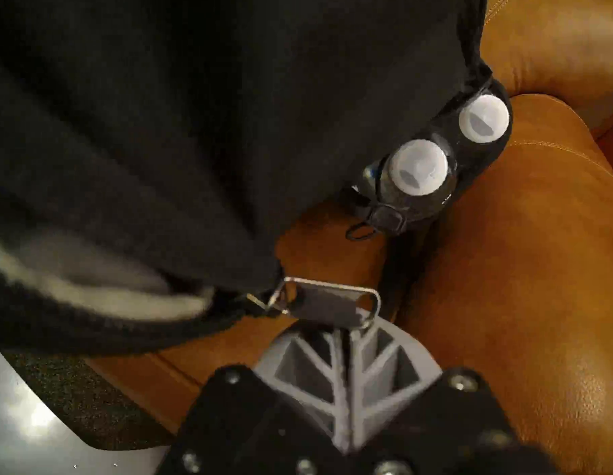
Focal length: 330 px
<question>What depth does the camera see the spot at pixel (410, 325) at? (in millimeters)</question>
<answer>Looks like 243 mm.</answer>
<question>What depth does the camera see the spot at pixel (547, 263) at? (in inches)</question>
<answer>Estimated at 7.5 in.</answer>
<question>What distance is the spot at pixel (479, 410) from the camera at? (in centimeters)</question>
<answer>It's roughly 6.4 cm from the lens.</answer>
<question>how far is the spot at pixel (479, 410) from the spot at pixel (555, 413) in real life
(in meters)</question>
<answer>Somewhere around 0.115 m.</answer>
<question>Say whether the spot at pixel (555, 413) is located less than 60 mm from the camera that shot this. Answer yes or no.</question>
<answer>No.</answer>
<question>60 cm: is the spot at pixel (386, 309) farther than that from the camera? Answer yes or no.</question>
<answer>No.</answer>
